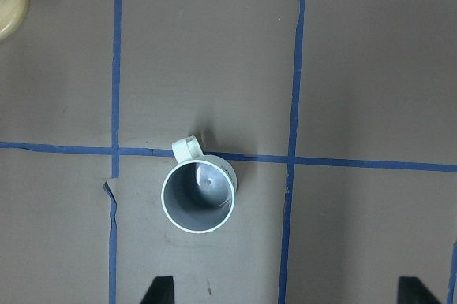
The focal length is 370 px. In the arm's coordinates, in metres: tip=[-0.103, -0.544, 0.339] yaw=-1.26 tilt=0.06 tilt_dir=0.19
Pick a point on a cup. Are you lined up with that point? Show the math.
Cup: at (199, 188)
Going straight down, the gripper lands at: (264, 183)
Error right in the picture ≈ -0.090 m
Error up in the picture ≈ -0.006 m
Picture right, in the arm's axes = (cos(yaw), sin(yaw)) = (cos(-1.26), sin(-1.26)) = (0.306, -0.952)
Picture up, in the arm's axes = (-sin(yaw), cos(yaw)) = (0.952, 0.306)
Move = error right × picture right + error up × picture up = -0.090 × (0.306, -0.952) + (-0.006) × (0.952, 0.306) = (-0.033, 0.084) m
Goal = tip + move = (-0.103, -0.544) + (-0.033, 0.084) = (-0.136, -0.460) m
Length of the move = √((-0.033)² + 0.084²) = 0.090 m
Lined up (within 0.02 m)? 0.090 ≥ 0.02, so no
